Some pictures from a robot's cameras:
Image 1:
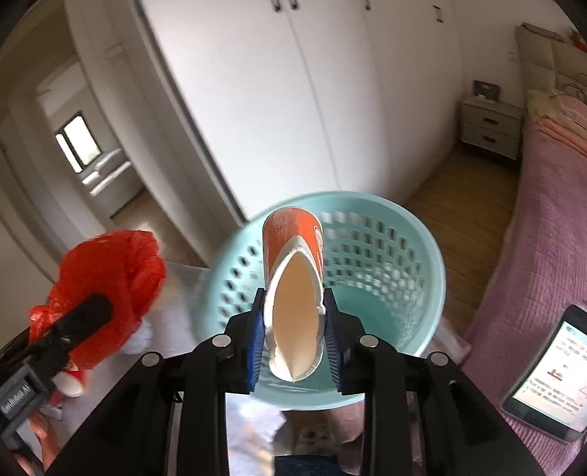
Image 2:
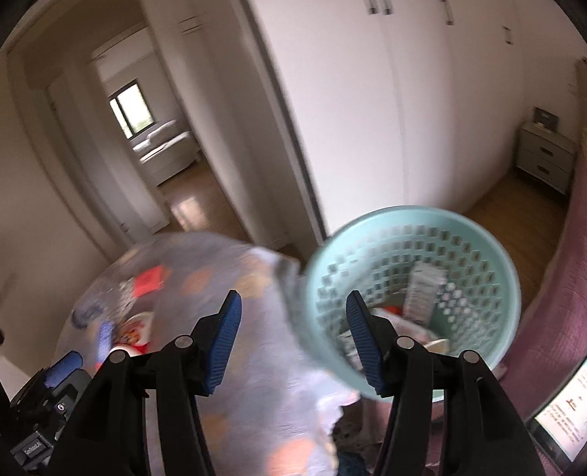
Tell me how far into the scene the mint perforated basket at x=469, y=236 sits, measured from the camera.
26.2 cm
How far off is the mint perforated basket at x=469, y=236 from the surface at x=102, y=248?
149.7 cm
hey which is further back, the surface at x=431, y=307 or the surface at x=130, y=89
the surface at x=130, y=89
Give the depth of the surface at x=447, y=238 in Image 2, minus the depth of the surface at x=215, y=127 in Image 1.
-17.1 cm
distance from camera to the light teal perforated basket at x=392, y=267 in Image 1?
31.4 cm
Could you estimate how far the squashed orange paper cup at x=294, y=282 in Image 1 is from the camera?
10.7 cm
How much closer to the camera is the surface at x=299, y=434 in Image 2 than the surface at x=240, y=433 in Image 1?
3.0 cm
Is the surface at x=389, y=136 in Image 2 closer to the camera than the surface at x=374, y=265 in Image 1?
no
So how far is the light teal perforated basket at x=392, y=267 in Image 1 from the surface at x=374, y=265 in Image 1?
4.2 cm
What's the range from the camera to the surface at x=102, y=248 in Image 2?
99.6 cm
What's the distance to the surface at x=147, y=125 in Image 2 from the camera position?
384.7 cm
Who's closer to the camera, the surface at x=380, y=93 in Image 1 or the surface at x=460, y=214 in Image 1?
the surface at x=380, y=93 in Image 1
